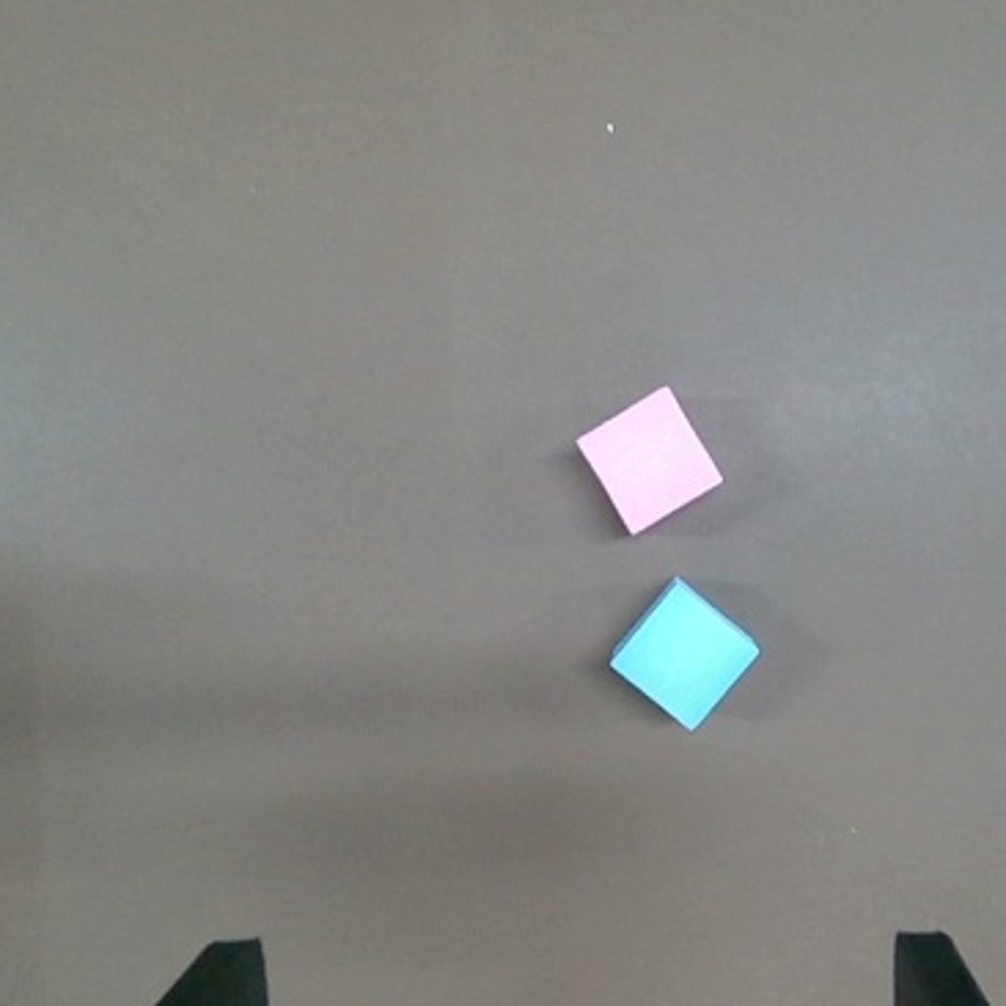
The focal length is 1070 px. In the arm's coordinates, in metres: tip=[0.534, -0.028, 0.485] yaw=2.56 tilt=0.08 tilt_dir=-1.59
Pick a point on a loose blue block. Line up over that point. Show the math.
Loose blue block: at (680, 655)
Where the gripper would land: (661, 639)
Gap right in the image: about 0.010 m
Gap up in the image: about -0.009 m
Image right, in the arm's axes = (cos(yaw), sin(yaw)) = (cos(2.56), sin(2.56)) = (-0.836, 0.549)
Image up, in the arm's axes = (-sin(yaw), cos(yaw)) = (-0.549, -0.836)
Move = gap right * image right + gap up * image up = 0.010 * (-0.836, 0.549) + (-0.009) * (-0.549, -0.836) = (-0.003, 0.013) m
New position = tip + move = (0.534, -0.028) + (-0.003, 0.013) = (0.531, -0.015) m
Distance to move = sqrt((-0.003)^2 + 0.013^2) = 0.013 m
Lined up before the move (within 0.02 m)? 0.013 < 0.02, so yes
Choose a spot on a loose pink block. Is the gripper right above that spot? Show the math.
Loose pink block: at (647, 463)
Where the gripper would land: (661, 639)
Gap right in the image: about -0.006 m
Gap up in the image: about 0.099 m
Image right, in the arm's axes = (cos(yaw), sin(yaw)) = (cos(2.56), sin(2.56)) = (-0.836, 0.549)
Image up, in the arm's axes = (-sin(yaw), cos(yaw)) = (-0.549, -0.836)
Move = gap right * image right + gap up * image up = -0.006 * (-0.836, 0.549) + 0.099 * (-0.549, -0.836) = (-0.049, -0.086) m
New position = tip + move = (0.534, -0.028) + (-0.049, -0.086) = (0.485, -0.114) m
Distance to move = sqrt((-0.049)^2 + (-0.086)^2) = 0.099 m
Lined up (within 0.02 m)? 0.099 >= 0.02, so no
